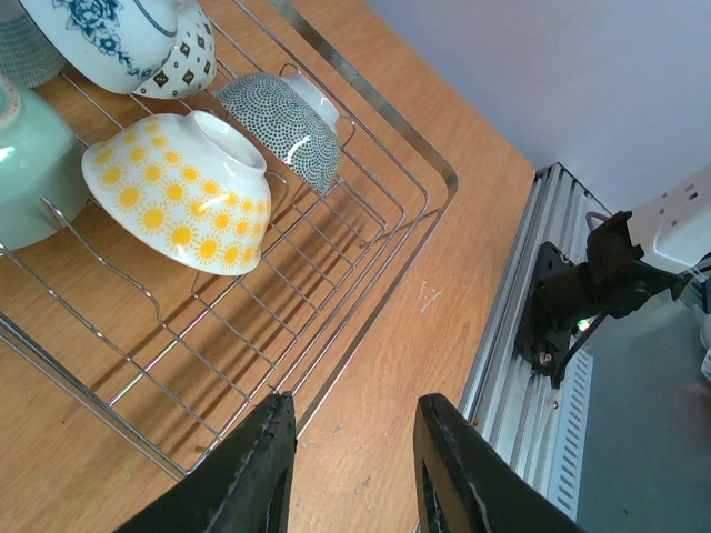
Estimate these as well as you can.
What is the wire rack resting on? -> A wooden surface
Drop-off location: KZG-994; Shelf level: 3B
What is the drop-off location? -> KZG-994
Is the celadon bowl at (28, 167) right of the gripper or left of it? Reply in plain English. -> The celadon bowl at (28, 167) is positioned to the gripper's left.
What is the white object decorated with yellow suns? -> It is a bowl lying tilted on its side.
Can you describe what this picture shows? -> Several patterned bowls and a plain pale green one sit in a metal wire rack on a wooden surface, with black gripper fingers in the foreground and part of a robot arm mounted on a metal rail at the right.
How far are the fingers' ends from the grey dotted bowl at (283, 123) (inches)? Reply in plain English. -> The distance from the fingertips to the grey dotted bowl at (283, 123) is 10.0 in.
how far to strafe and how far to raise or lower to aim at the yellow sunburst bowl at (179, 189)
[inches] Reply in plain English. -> In the wrist camera view, aligning the jaws with the yellow sunburst bowl at (179, 189) takes a move of 3.7 in left and 0.3 in up.
